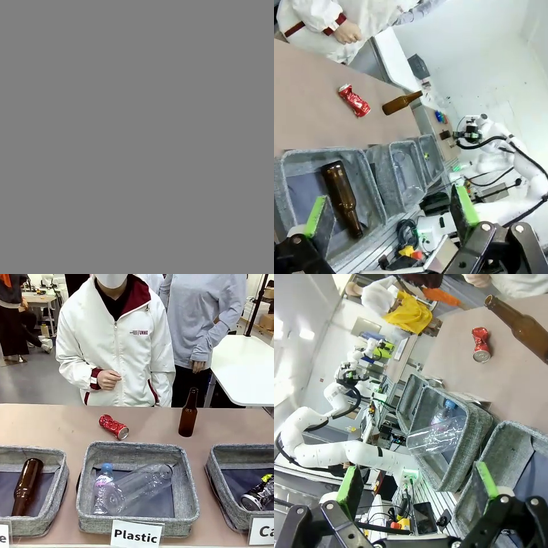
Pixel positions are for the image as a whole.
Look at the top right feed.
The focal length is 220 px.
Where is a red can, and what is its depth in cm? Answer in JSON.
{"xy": [355, 101], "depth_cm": 73.4}
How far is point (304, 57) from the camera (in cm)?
62.9
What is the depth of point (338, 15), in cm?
67.7
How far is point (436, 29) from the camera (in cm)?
255.7
